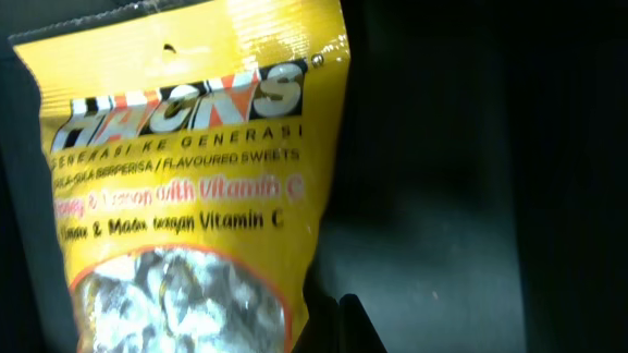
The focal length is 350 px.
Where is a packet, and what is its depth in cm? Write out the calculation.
Position in the image: (192, 88)
Endpoints: (53, 195), (327, 195)
Apparent span = 327 - 53 = 274 px
Actual span ~ 8.7 cm
Depth = focal length * actual span / apparent span = 350 * 8.7 / 274 = 11.1 cm
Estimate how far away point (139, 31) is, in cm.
11.0
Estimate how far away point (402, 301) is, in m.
0.130
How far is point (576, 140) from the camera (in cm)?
11.5
